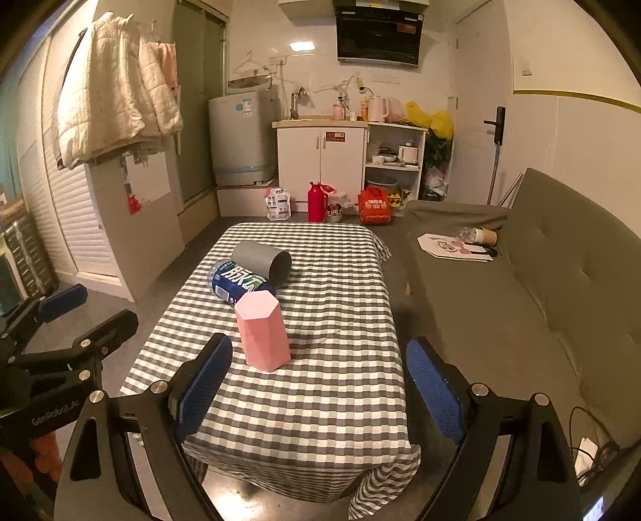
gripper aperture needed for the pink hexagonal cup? 5.4 cm, roughly.
